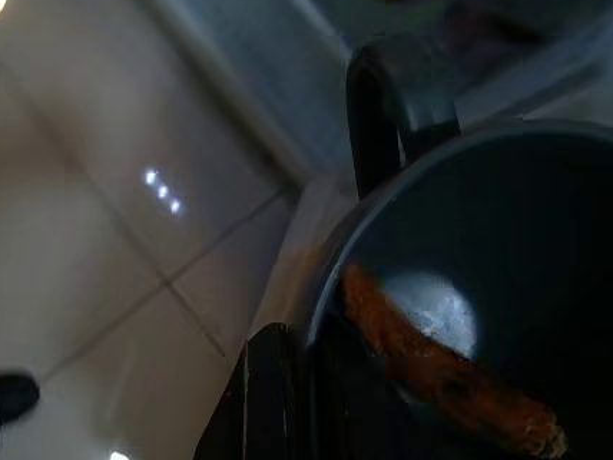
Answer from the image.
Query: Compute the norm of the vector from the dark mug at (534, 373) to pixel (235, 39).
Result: 29.1 in
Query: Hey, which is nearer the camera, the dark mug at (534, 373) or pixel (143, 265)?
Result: the dark mug at (534, 373)
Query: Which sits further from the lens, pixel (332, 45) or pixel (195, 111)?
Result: pixel (195, 111)
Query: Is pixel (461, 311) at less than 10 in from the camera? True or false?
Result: true
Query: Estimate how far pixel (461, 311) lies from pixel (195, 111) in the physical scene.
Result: 30.9 in
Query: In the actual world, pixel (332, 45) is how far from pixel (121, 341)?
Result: 18.7 in
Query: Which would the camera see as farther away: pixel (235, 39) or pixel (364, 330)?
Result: pixel (235, 39)
